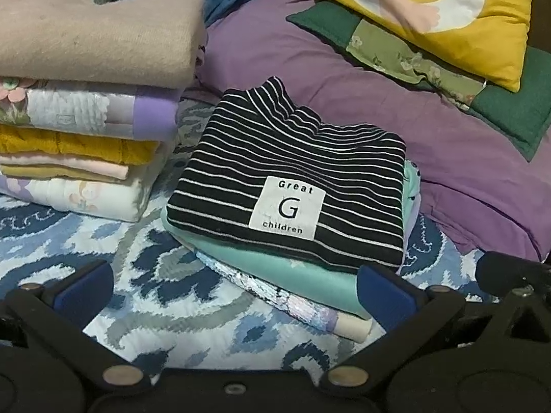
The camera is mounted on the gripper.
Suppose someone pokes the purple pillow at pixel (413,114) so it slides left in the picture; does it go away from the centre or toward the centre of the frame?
toward the centre
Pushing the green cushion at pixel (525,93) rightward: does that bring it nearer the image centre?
no
